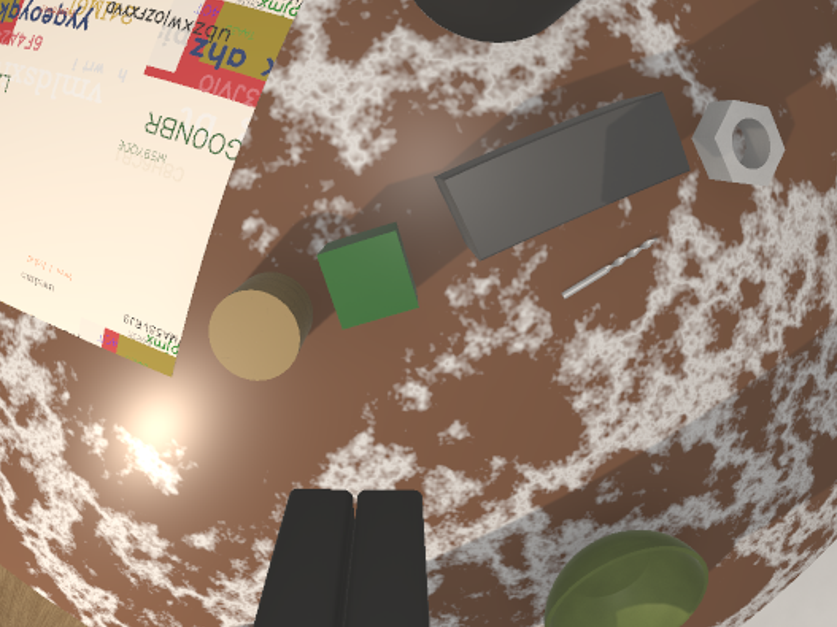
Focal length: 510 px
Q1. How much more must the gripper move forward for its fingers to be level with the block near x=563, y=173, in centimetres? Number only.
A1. 9.2

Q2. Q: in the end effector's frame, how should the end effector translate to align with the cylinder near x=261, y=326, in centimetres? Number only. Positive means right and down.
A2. (-4.6, -1.4)

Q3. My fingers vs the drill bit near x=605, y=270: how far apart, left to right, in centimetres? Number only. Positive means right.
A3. 10.5

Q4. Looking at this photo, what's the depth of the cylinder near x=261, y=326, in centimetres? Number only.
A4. 19.5

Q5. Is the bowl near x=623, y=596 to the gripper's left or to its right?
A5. right

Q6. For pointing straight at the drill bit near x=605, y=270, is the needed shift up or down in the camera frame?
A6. up

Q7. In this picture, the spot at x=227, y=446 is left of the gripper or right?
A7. left

